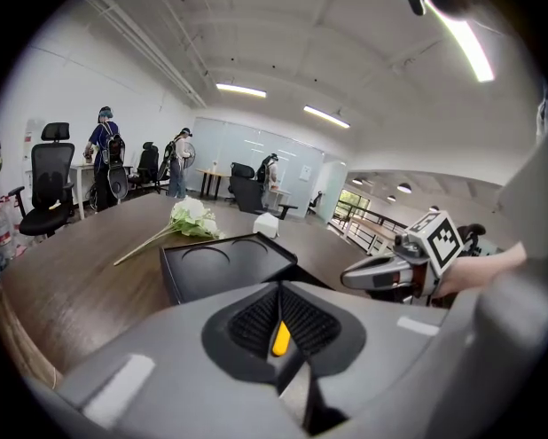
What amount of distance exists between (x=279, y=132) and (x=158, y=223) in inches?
158.68

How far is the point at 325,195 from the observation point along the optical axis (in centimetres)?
475.8

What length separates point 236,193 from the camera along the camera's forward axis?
1.285m

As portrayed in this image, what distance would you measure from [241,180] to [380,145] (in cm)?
380.8

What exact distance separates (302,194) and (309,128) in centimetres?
205.0

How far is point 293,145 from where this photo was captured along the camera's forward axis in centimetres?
361.0

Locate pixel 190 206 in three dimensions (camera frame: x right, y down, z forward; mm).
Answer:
(-236, -37, 342)

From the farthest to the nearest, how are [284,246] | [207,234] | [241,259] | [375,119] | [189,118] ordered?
[189,118]
[375,119]
[284,246]
[207,234]
[241,259]

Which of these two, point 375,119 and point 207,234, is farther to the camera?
point 375,119

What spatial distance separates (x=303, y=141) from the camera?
11.776 feet

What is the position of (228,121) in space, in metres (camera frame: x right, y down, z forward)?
(-1.325, -2.820, 3.257)

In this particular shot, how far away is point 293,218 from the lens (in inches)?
154.93

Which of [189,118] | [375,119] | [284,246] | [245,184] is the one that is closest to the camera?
[284,246]

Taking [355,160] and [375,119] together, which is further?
[355,160]

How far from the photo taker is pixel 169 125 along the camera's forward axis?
2.500 m

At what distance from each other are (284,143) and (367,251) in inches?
145.57

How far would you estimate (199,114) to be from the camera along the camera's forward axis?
3128mm

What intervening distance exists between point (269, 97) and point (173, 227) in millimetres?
4466

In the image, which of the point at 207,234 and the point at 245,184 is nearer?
the point at 207,234

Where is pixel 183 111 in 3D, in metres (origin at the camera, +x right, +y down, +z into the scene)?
(-2.580, -3.060, 2.731)

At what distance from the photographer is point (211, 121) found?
3.227m

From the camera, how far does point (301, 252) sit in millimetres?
496

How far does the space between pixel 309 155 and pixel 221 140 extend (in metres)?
2.669
